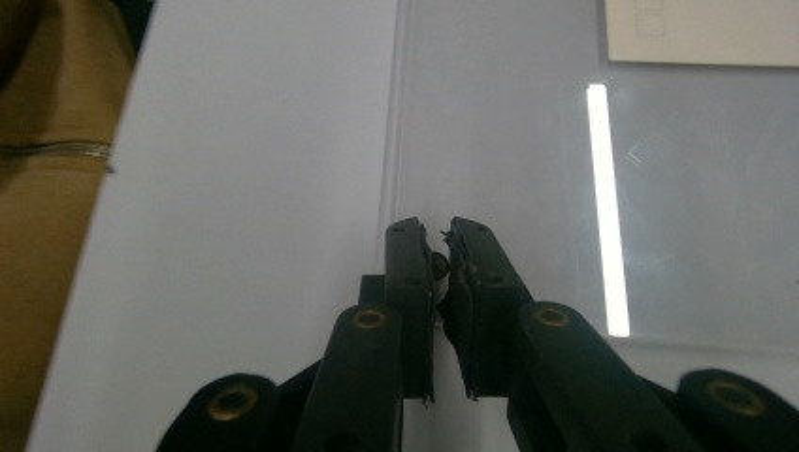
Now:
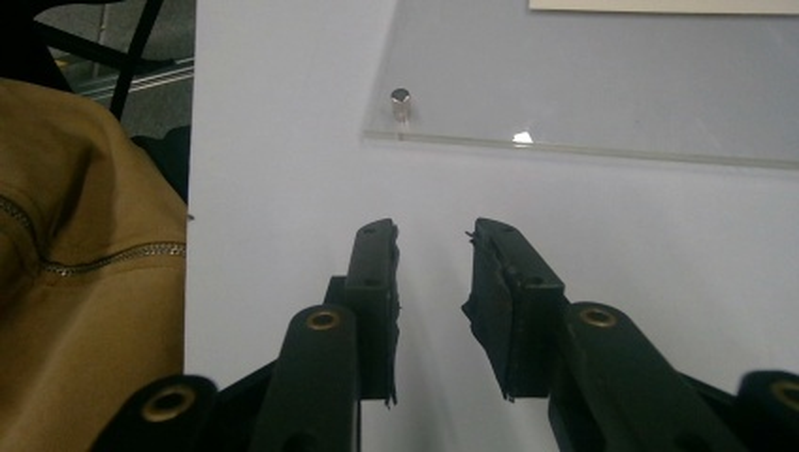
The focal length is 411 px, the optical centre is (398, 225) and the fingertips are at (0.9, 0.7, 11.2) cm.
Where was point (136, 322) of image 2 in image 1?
[51, 234]
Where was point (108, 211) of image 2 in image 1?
[49, 88]
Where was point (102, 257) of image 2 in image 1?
[33, 143]
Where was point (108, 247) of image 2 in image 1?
[41, 133]
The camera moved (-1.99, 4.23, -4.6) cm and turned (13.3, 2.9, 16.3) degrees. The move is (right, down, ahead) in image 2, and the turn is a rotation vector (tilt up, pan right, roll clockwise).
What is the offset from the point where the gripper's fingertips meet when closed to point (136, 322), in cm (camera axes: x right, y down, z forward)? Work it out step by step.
Same point in image 1: (51, 234)
Lens distortion: small
Corrected for the turn = (51, 234) rotated by (-13.3, -2.9, -16.3) degrees = (23, 447)
Shift in y = 447 − 322 = 125 px
Pixels from centre = 447 − 225 = 222 px
Depth = (focal length × move down − pixels from centre × move ahead) / shift = (411 × 4.23 − 222 × (-4.6)) / 125 = (1738.53 − (-1021.2)) / 125 = 2759.73 / 125 = 22.1 cm
Right of the camera = (x − centre x) × depth / focal length = (136 − 398) × 22.1 / 411 = -14.1 cm
Down from the camera = (y − centre y) × depth / focal length = (322 − 225) × 22.1 / 411 = 5.2 cm
Offset = (right, down, depth) − fingertips = (-14.1, 5.2, 22.1) − (0.9, 0.7, 11.2) = (-15.0, 4.5, 10.9) cm
Would the fingertips close on that exact spot? no
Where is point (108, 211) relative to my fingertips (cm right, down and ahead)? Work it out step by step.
Same point in image 1: (49, 88)
Lens distortion: small
Corrected for the turn = (49, 88) rotated by (-13.3, -2.9, -16.3) degrees = (8, 290)
Shift in x = 8 − 108 = -100 px
Pixels from centre = 8 − 398 = -390 px
Depth = (focal length × move right − pixels from centre × move ahead) / shift = (411 × (-1.99) − (-390) × (-4.6)) / (-100) = (-817.89 − 1794) / (-100) = -2611.89 / (-100) = 26.1 cm
Right of the camera ≈ -18.6 cm
Down from the camera ≈ -0.9 cm
Offset = (right, down, depth) − fingertips = (-18.6, -0.9, 26.1) − (0.9, 0.7, 11.2) = (-19.5, -1.6, 14.9) cm
Would the fingertips close on that exact spot? no
